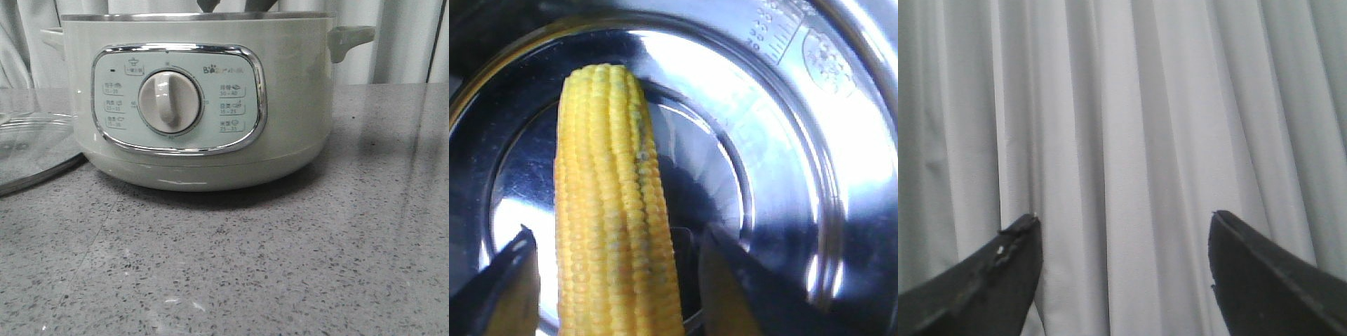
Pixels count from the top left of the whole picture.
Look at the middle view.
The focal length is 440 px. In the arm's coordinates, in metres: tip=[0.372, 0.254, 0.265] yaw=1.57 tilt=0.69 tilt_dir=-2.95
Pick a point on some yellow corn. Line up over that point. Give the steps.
Yellow corn: at (609, 229)
Going straight down, the gripper lands at: (637, 264)
Error right in the image ≈ -0.010 m
Error up in the image ≈ 0.012 m
Image right, in the arm's axes = (cos(yaw), sin(yaw)) = (cos(1.57), sin(1.57)) = (0.001, 1.000)
Image up, in the arm's axes = (-sin(yaw), cos(yaw)) = (-1.000, 0.001)
Move = error right × image right + error up × image up = -0.010 × (0.001, 1.000) + 0.012 × (-1.000, 0.001) = (-0.012, -0.010) m
Goal = tip + move = (0.372, 0.254) + (-0.012, -0.010) = (0.360, 0.244) m
Length of the move = √((-0.012)² + (-0.010)²) = 0.016 m
Lined up already (within 0.02 m)? 0.016 < 0.02, so yes
